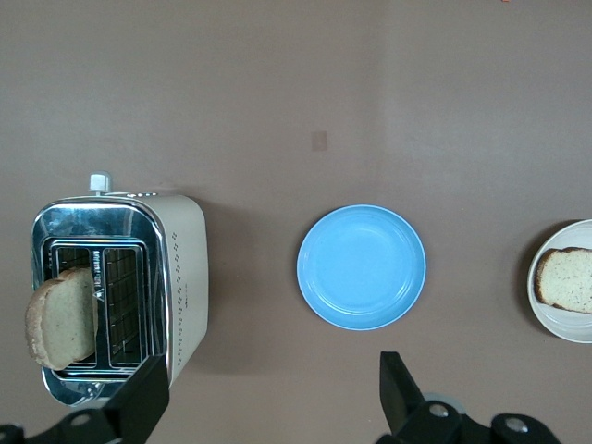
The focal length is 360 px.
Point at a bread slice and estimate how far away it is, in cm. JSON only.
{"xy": [60, 318], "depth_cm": 37.6}
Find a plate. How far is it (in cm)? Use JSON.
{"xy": [361, 270], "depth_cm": 56.6}
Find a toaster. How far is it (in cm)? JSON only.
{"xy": [141, 240], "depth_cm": 38.8}
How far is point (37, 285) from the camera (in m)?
0.394
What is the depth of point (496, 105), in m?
0.541
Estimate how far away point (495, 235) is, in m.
0.564
